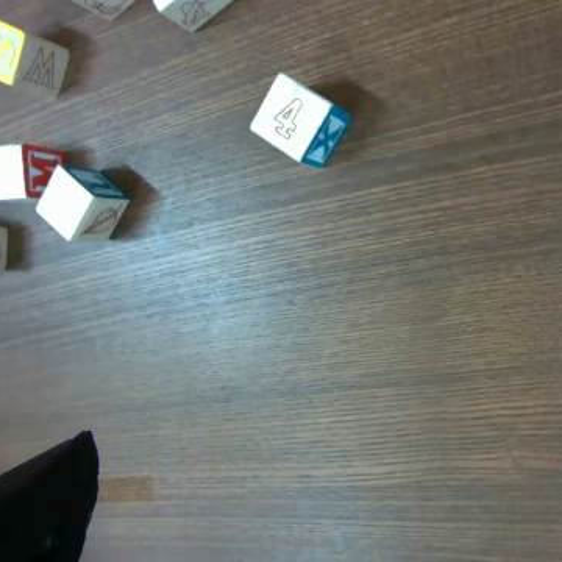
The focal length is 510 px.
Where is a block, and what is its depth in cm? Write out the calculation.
Location: (300, 122)
Edges: (264, 101), (336, 145)
Size in the image = sqrt((336 - 264)^2 + (145 - 101)^2) = 84 px
Real size: about 3.9 cm
Distance from the camera = focal length * real size / size in the image = 510 * 3.9 / 84 = 23.7 cm
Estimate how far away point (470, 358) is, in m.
0.244
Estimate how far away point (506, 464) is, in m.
0.244
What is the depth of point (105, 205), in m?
0.276
